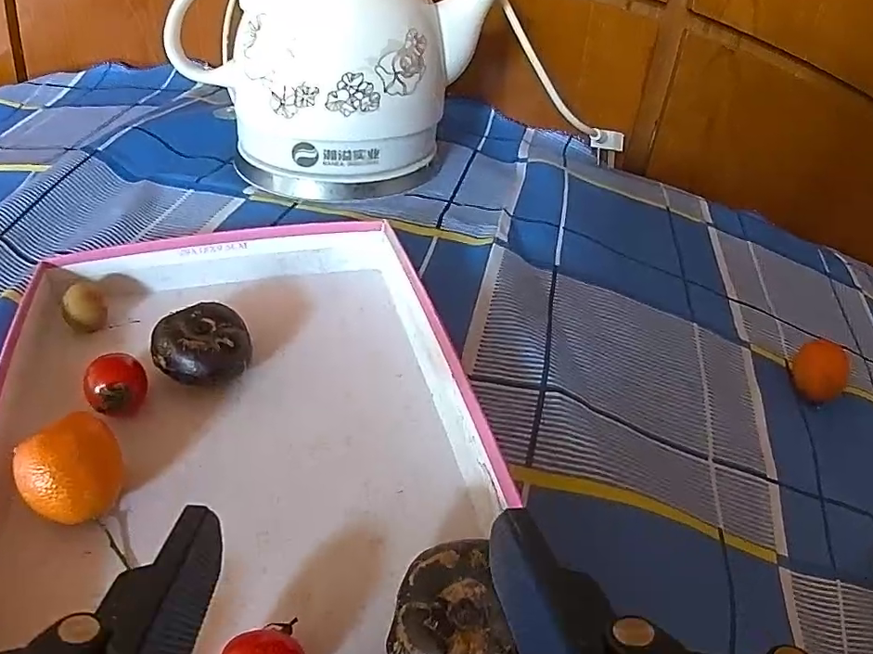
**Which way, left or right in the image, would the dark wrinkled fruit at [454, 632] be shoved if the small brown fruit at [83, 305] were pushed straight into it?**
Right.

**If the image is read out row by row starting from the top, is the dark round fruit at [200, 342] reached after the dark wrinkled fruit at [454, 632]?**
No.

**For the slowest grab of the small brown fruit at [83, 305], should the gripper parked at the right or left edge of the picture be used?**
Right.

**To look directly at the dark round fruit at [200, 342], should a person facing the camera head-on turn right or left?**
Right.

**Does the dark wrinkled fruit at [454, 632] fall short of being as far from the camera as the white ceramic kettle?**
Yes.

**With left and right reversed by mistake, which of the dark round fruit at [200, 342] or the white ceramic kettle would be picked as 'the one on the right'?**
The dark round fruit.

